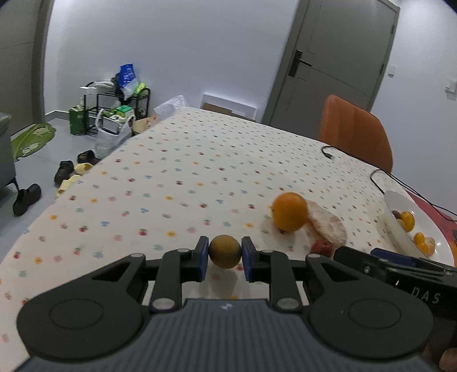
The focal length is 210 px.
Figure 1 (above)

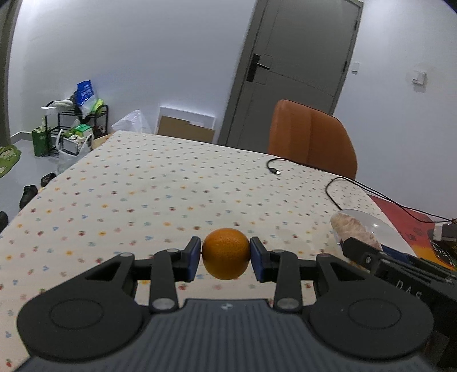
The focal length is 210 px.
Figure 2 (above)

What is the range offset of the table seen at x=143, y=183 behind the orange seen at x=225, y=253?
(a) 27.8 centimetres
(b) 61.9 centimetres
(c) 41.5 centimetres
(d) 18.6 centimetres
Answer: d
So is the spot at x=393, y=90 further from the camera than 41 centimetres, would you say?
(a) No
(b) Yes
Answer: b
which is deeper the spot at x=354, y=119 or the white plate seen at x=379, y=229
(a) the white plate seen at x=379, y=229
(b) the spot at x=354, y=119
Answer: b
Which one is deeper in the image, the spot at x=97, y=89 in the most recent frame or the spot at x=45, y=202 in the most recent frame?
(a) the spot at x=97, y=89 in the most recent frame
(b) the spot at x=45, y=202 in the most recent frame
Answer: a
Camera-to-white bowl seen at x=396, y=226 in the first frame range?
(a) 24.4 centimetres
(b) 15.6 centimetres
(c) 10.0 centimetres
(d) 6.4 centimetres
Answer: a
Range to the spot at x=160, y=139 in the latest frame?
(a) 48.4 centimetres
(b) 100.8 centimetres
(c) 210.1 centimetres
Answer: a
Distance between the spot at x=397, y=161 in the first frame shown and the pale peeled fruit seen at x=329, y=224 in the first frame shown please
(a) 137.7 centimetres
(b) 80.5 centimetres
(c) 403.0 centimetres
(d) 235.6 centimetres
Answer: a
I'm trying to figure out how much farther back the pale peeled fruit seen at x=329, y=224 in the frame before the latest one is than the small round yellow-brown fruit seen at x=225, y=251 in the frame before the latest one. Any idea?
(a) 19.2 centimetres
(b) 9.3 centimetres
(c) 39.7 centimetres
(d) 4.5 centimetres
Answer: b
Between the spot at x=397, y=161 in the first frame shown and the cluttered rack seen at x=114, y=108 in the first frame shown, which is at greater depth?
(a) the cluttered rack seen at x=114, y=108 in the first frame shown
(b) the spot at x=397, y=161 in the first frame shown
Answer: a
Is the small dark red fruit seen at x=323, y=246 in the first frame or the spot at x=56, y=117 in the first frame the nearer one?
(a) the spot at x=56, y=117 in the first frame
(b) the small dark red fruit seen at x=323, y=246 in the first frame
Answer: b
